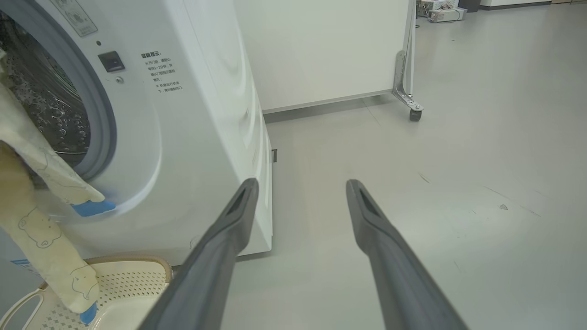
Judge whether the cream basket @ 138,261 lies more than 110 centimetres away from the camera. no
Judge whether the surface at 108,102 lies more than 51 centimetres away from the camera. no
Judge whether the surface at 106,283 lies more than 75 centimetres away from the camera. no
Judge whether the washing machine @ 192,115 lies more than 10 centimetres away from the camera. yes
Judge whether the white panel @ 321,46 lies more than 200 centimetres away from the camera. no
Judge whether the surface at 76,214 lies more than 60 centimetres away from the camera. no
